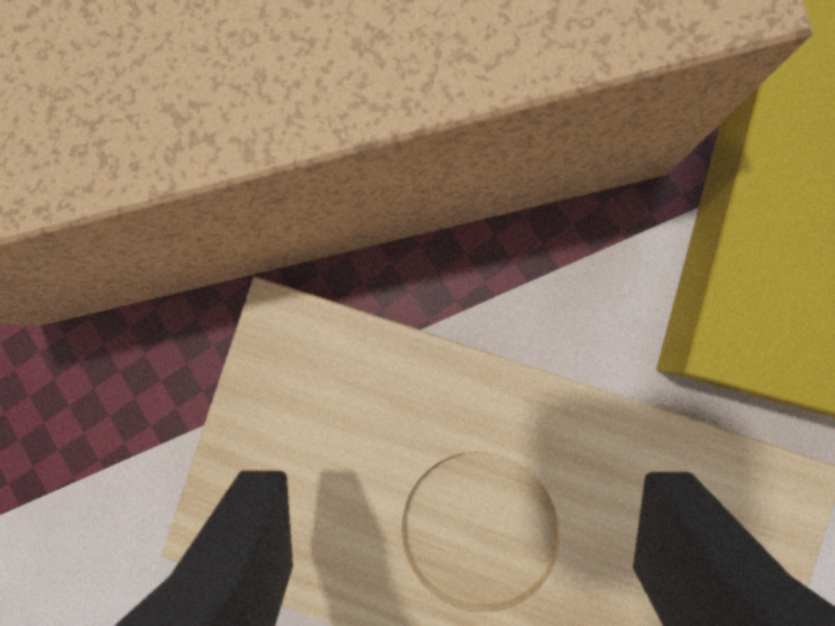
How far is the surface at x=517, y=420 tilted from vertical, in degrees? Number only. 90
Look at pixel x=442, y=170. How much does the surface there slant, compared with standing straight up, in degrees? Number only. 0
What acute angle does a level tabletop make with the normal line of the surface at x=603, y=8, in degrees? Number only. 90
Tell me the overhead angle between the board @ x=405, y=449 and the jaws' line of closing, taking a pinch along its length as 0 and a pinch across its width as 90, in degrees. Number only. 18
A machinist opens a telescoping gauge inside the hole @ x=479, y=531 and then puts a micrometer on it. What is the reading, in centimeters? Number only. 3.9
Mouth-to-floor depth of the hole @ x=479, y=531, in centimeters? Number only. 0.5
